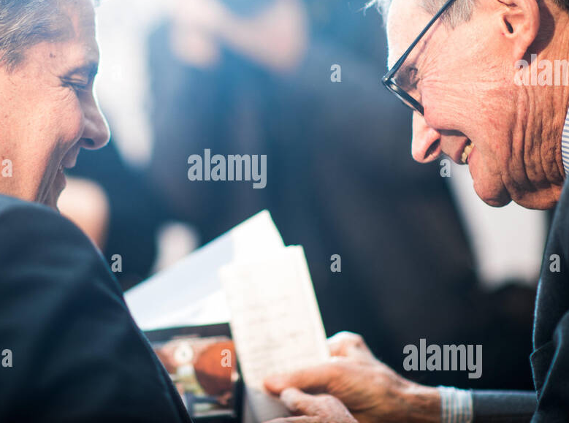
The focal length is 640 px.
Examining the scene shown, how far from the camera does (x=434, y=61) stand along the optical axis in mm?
1332

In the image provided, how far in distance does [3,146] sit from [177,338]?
584mm

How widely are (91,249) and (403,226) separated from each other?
7.38 feet

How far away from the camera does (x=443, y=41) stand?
4.31 ft

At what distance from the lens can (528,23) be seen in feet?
4.01

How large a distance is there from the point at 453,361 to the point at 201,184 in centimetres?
156

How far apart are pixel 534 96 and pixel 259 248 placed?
656 millimetres

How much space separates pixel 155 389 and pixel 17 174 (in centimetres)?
50

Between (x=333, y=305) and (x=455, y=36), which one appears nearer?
(x=455, y=36)

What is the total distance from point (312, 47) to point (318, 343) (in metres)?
1.90

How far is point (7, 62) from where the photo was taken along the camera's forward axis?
3.52 ft

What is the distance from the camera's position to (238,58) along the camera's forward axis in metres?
2.99

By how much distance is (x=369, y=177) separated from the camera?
2.95 m

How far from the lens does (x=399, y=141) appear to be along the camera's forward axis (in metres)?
2.94

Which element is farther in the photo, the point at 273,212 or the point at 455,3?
the point at 273,212

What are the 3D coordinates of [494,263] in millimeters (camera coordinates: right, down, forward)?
(1005, 250, 3182)

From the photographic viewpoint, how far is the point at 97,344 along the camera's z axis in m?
0.81

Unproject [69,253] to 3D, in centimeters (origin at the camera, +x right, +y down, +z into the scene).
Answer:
(-29, 6, 84)

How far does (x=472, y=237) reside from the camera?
10.3 feet

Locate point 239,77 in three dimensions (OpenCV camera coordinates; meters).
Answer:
(-0.22, -0.63, 3.00)

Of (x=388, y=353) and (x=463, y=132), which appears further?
(x=388, y=353)
